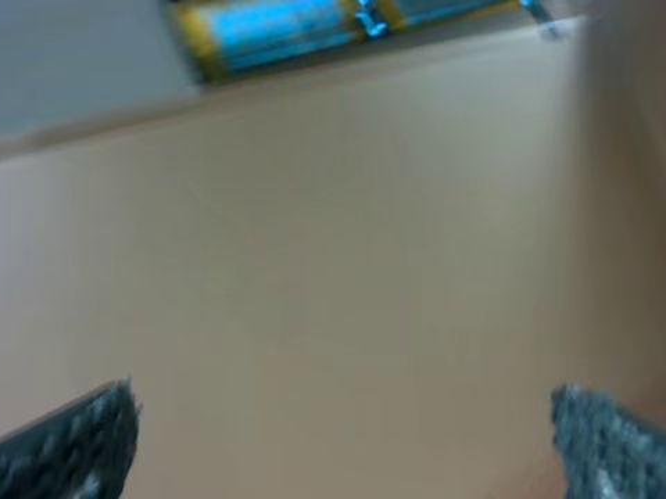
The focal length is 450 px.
Q1. What distance separates point x=411, y=445 from the camera? In mm, please. Just the number.
A1. 694

Q2. How far is point x=20, y=363 away from point x=457, y=338? In mm, please. Just the number.
A2. 611

Q3. Distance of point x=210, y=370 from the lens? In mm, please. Just the number.
A3. 626

Q4. what depth is point x=457, y=338 at
In mm, please. Just the number.
A4. 738

Q5. Compared with point x=568, y=209, is point x=222, y=336 closer to the camera?
A5. yes

Q6. distance from camera to point x=20, y=363? In mm, please. Just the number.
A6. 562

